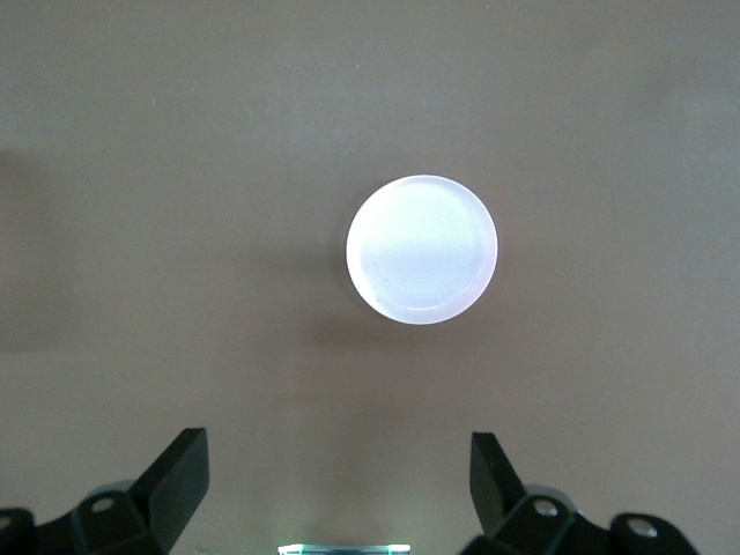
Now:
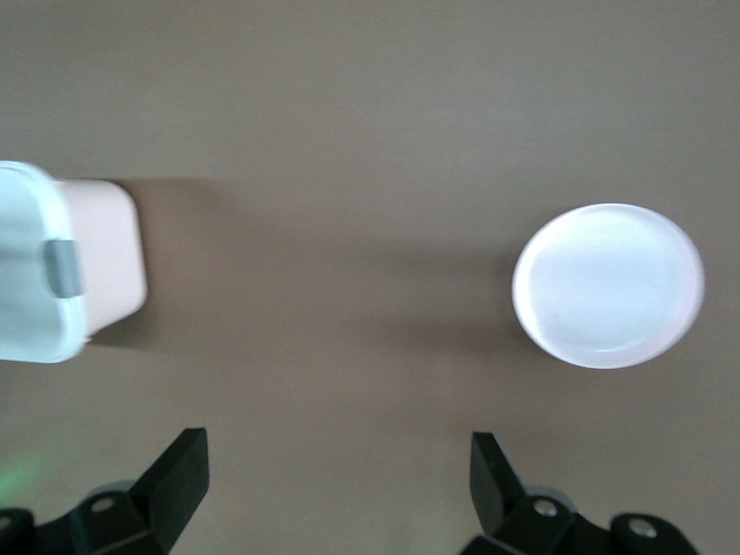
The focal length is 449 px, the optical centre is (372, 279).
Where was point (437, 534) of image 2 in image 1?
[299, 503]
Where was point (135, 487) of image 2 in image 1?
on the gripper
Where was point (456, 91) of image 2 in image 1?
[279, 70]
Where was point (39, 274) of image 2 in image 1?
out of view
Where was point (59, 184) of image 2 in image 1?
out of view
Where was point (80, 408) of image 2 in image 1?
out of view
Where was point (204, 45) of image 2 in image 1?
out of view
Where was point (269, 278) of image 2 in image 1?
[98, 264]
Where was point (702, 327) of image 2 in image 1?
[504, 281]
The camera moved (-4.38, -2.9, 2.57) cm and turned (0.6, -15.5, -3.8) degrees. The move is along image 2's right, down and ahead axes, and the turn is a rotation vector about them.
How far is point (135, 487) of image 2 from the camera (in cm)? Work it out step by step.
Same point in image 1: it moves with the camera, so can't triangulate
Estimated depth ~ 11.5 cm
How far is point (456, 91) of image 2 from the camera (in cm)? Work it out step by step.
Same point in image 1: (279, 70)
Lens distortion: small
Without the rotation = (279, 70) rotated by (-0.6, 15.5, 3.8) degrees = (415, 77)
Shift in x = 415 - 456 = -41 px
Pixels from centre = 415 - 372 = 43 px
Depth = (focal length * move right - pixels from centre * move ahead) / shift = (449 * (-4.38) - 43 * 2.57) / (-41) = (-1966.62 - 110.51) / (-41) = -2077.13 / (-41) = 50.7 cm
